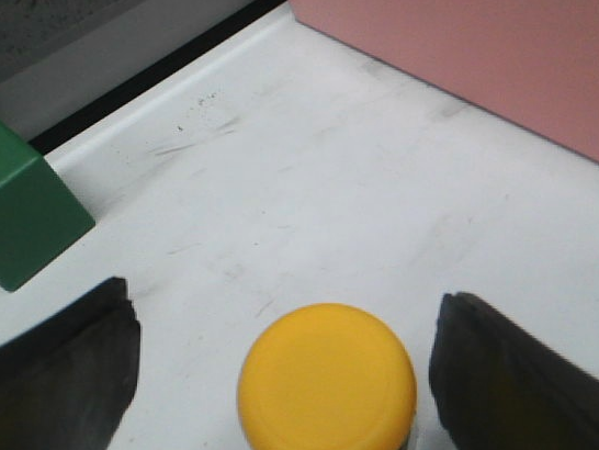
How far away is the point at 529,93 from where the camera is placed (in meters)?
0.22

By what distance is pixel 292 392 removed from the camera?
0.11 meters

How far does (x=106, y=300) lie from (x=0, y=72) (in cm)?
21.9

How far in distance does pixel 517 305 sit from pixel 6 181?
204 millimetres

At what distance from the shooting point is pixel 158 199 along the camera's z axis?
265 mm

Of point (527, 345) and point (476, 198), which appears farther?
point (476, 198)

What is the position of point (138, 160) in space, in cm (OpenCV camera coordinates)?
(-8.6, -3.4, 28.6)

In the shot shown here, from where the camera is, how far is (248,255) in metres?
0.23

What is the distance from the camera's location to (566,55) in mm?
193

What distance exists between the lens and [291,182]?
0.833 ft

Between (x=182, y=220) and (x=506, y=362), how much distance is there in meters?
0.19

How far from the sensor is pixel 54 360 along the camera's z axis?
0.08 meters

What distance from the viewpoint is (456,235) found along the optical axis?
0.712 feet

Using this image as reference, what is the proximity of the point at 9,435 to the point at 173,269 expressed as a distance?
0.537ft

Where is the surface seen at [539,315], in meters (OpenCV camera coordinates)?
(0.083, 0.031, 0.190)

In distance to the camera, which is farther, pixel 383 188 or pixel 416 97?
pixel 416 97

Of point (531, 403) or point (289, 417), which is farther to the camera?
point (289, 417)

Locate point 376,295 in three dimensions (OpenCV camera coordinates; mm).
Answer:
(30, 27, 208)

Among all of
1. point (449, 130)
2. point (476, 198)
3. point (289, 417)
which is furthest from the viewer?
point (449, 130)

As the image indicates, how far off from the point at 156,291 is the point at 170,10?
0.568 ft

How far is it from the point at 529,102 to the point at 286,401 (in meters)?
0.17

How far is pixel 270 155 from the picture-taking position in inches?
10.56

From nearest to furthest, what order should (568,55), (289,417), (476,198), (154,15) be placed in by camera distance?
(289,417)
(568,55)
(476,198)
(154,15)
